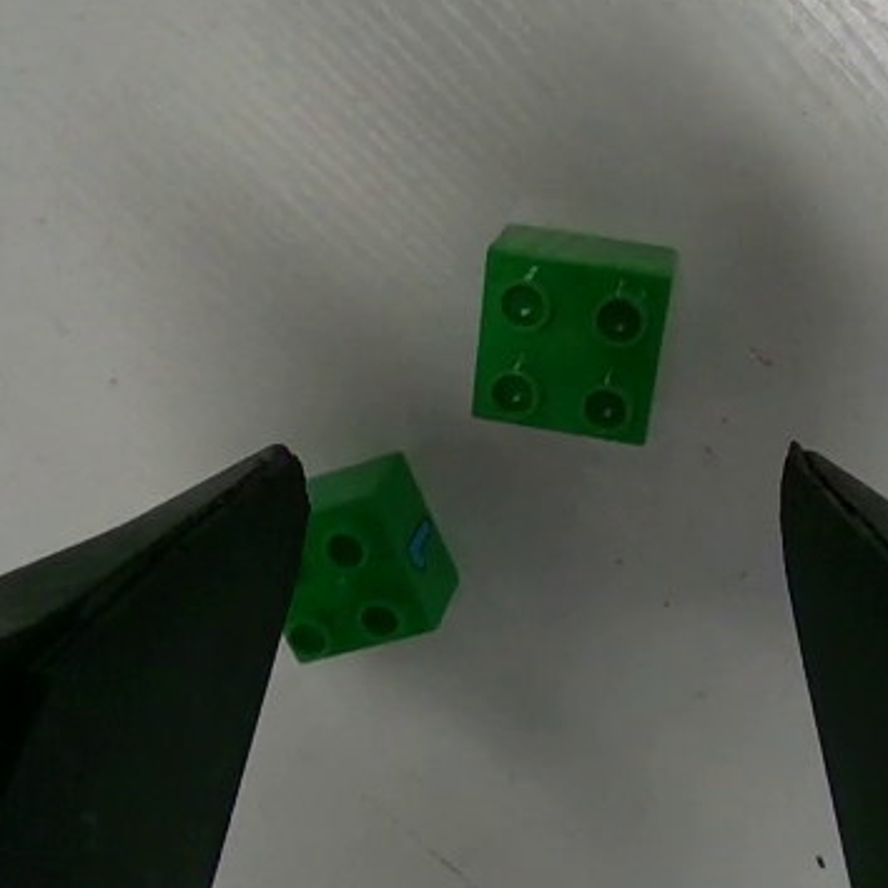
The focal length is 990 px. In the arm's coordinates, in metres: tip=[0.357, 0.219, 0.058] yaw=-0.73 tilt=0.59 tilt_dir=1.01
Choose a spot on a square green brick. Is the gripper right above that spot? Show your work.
Square green brick: at (377, 578)
Spot straight below the gripper: (562, 414)
Error right in the picture ≈ -0.035 m
Error up in the picture ≈ -0.036 m
Picture right, in the arm's axes = (cos(yaw), sin(yaw)) = (cos(-0.73), sin(-0.73)) = (0.745, -0.667)
Picture up, in the arm's axes = (-sin(yaw), cos(yaw)) = (0.667, 0.745)
Move = error right × picture right + error up × picture up = -0.035 × (0.745, -0.667) + (-0.036) × (0.667, 0.745) = (-0.050, -0.003) m
Target = tip + move = (0.357, 0.219) + (-0.050, -0.003) = (0.307, 0.216) m
Length of the move = √((-0.050)² + (-0.003)²) = 0.050 m
Lined up (within 0.02 m)? 0.050 ≥ 0.02, so no
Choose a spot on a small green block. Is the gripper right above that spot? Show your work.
Small green block: at (573, 302)
Spot straight below the gripper: (562, 414)
Error right in the picture ≈ 0.002 m
Error up in the picture ≈ 0.020 m
Picture right, in the arm's axes = (cos(yaw), sin(yaw)) = (cos(-0.73), sin(-0.73)) = (0.745, -0.667)
Picture up, in the arm's axes = (-sin(yaw), cos(yaw)) = (0.667, 0.745)
Move = error right × picture right + error up × picture up = 0.002 × (0.745, -0.667) + 0.020 × (0.667, 0.745) = (0.015, 0.014) m
Target = tip + move = (0.357, 0.219) + (0.015, 0.014) = (0.372, 0.233) m
Length of the move = √(0.015² + 0.014²) = 0.021 m
Lined up (within 0.02 m)? 0.021 ≥ 0.02, so no
